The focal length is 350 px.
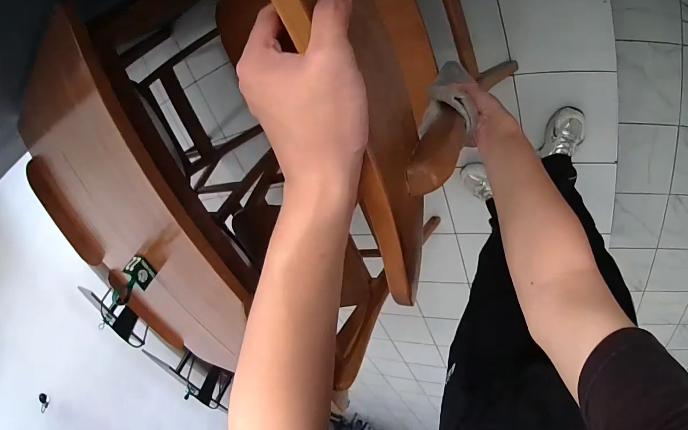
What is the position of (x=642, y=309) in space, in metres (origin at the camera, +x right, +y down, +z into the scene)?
(1.449, 0.442, 1.226)

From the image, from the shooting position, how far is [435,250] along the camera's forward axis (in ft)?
4.499

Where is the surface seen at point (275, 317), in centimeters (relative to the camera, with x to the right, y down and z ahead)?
(-4.4, 6.2, 21.0)

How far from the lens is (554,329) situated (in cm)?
25.8

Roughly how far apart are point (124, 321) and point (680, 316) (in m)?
3.331

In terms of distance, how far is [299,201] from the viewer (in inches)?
8.10

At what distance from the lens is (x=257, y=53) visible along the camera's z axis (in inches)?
7.68

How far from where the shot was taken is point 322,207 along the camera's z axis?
0.202 metres

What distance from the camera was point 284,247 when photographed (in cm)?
20.8

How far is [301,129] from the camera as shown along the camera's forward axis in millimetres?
192

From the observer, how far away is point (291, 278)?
8.15 inches

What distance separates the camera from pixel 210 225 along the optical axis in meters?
0.631

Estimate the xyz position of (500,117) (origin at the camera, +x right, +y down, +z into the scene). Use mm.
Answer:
(198, -132, 417)
